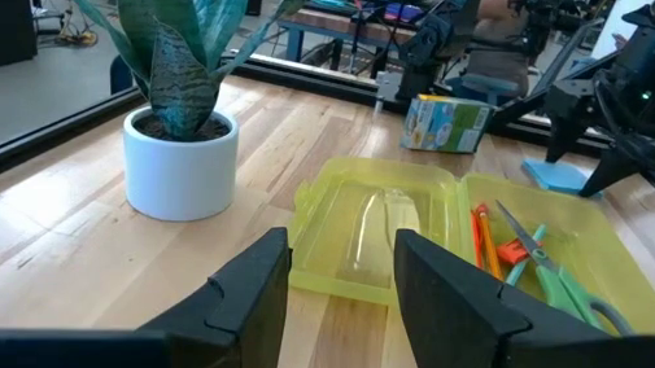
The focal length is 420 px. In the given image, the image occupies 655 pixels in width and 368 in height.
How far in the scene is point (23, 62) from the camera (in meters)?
2.850

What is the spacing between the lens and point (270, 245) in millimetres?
92

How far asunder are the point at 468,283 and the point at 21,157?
455 millimetres

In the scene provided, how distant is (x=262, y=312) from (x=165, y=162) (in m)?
0.287

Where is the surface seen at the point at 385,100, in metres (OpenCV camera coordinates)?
(0.097, -0.140, 0.705)

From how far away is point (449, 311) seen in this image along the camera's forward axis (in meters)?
0.076

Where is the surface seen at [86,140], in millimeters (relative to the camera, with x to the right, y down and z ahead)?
(-268, -48, 452)

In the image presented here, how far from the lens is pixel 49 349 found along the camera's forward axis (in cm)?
3.3

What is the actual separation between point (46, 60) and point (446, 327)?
3675 mm

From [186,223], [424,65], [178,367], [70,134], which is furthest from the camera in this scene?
[424,65]

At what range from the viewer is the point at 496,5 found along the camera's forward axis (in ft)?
2.068

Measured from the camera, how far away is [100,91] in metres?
2.615

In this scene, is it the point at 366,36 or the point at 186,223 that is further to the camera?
the point at 366,36

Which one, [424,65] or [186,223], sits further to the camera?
[424,65]

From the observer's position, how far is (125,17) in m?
0.267

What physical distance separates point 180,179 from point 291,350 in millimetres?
163

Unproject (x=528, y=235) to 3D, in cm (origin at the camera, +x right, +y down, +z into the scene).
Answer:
(18.9, 4.8, 40.3)

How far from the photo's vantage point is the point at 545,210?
461 millimetres

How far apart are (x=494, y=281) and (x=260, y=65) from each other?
2.503 feet

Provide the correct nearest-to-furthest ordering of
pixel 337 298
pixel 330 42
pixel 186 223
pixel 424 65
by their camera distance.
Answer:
pixel 337 298, pixel 186 223, pixel 424 65, pixel 330 42

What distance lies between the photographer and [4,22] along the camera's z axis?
2624 mm

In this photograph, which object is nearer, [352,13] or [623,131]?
[623,131]

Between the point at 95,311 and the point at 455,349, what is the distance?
259 millimetres
